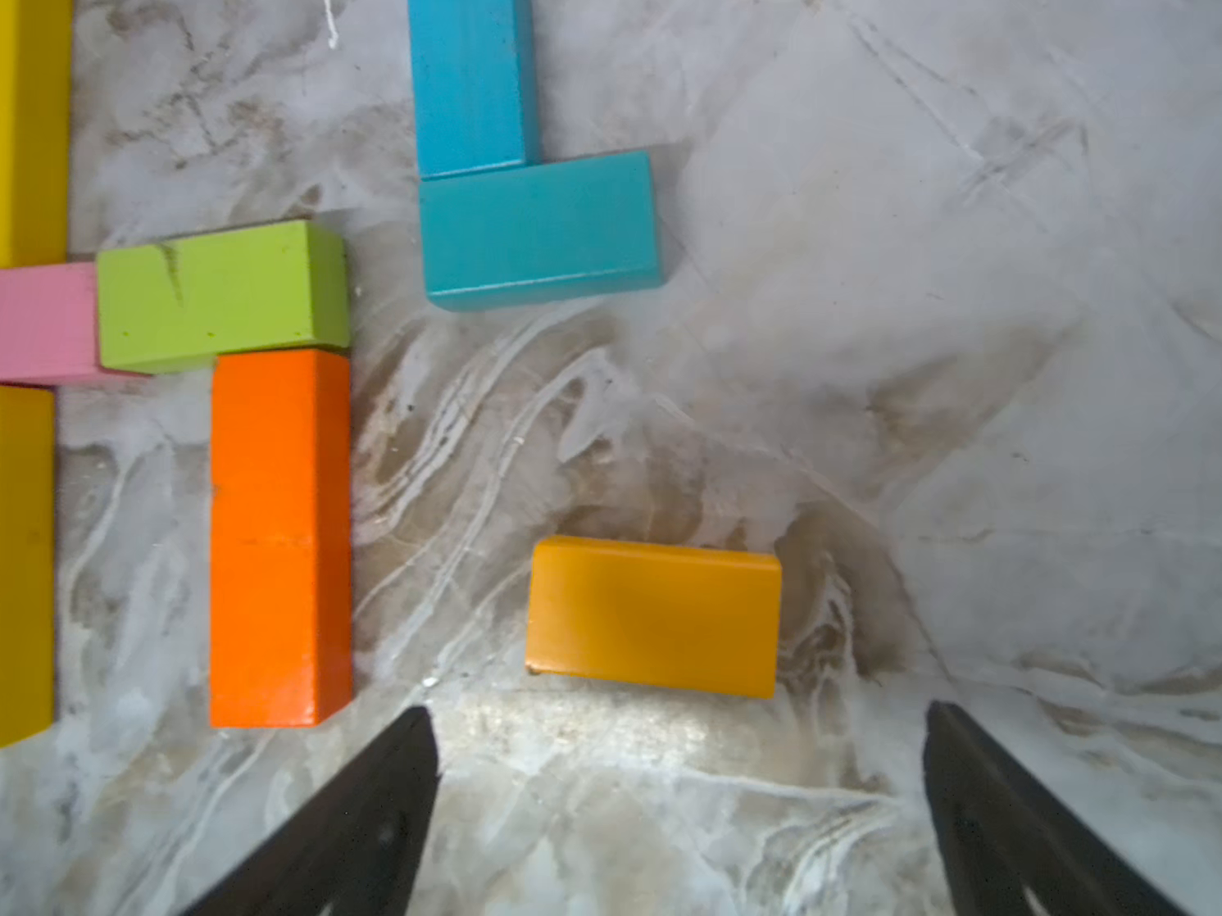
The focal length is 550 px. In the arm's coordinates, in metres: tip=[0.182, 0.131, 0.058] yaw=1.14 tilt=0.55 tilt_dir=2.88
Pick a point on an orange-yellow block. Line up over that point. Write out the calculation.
Orange-yellow block: at (642, 614)
Going straight down, the gripper lands at: (702, 667)
Offset right in the picture: about -0.014 m
Offset up in the picture: about 0.011 m
Picture right, in the arm's axes = (cos(yaw), sin(yaw)) = (cos(1.14), sin(1.14)) = (0.418, 0.909)
Picture up, in the arm's axes = (-sin(yaw), cos(yaw)) = (-0.909, 0.418)
Move = offset right * picture right + offset up * picture up = -0.014 * (0.418, 0.909) + 0.011 * (-0.909, 0.418) = (-0.016, -0.008) m
Target = tip + move = (0.182, 0.131) + (-0.016, -0.008) = (0.166, 0.123) m
Length of the move = sqrt((-0.016)^2 + (-0.008)^2) = 0.018 m
Lined up to begin with (within 0.02 m)? 0.018 < 0.02, so yes
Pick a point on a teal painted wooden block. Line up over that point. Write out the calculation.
Teal painted wooden block: at (550, 231)
Going straight down, the gripper lands at: (702, 667)
Offset right in the picture: about -0.038 m
Offset up in the picture: about 0.098 m
Picture right, in the arm's axes = (cos(yaw), sin(yaw)) = (cos(1.14), sin(1.14)) = (0.418, 0.909)
Picture up, in the arm's axes = (-sin(yaw), cos(yaw)) = (-0.909, 0.418)
Move = offset right * picture right + offset up * picture up = -0.038 * (0.418, 0.909) + 0.098 * (-0.909, 0.418) = (-0.105, 0.006) m
Target = tip + move = (0.182, 0.131) + (-0.105, 0.006) = (0.077, 0.137) m
Length of the move = sqrt((-0.105)^2 + 0.006^2) = 0.105 m
Lined up to begin with (within 0.02 m)? 0.105 >= 0.02, so no
